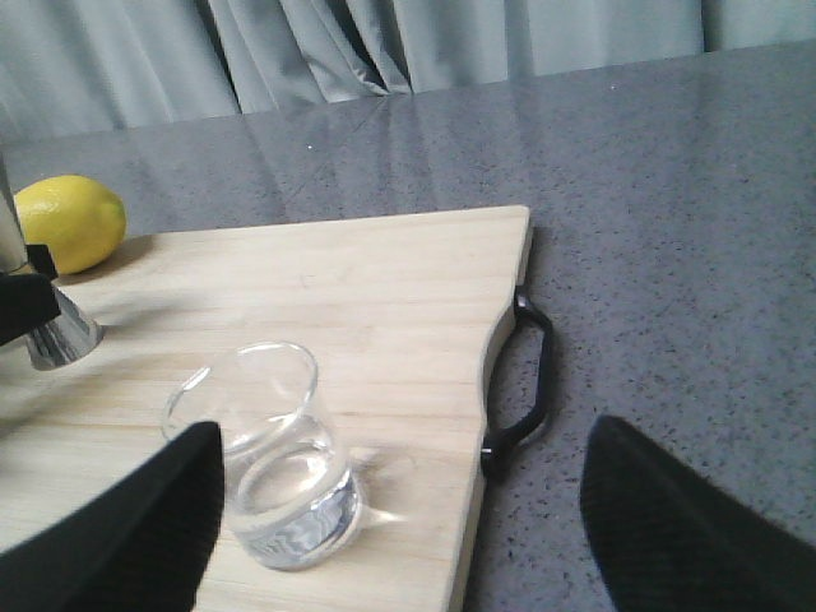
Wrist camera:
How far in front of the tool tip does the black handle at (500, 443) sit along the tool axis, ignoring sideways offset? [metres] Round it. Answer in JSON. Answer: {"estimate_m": 0.10}
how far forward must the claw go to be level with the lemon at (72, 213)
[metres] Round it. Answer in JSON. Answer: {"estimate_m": 0.30}
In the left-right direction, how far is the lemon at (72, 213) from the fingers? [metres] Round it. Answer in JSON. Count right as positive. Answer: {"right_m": -0.22}
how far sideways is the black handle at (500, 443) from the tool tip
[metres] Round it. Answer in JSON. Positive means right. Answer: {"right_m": 0.03}
